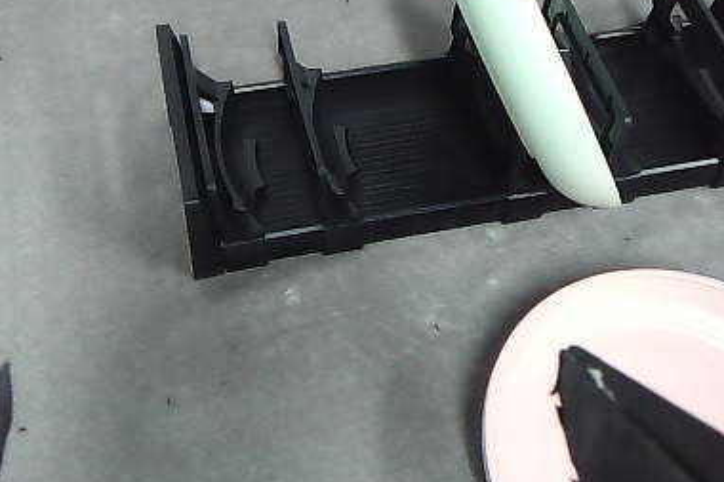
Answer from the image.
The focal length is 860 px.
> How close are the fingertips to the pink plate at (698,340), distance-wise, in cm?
40.2 centimetres in a straight line.
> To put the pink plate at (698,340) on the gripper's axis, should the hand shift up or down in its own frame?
It's down.
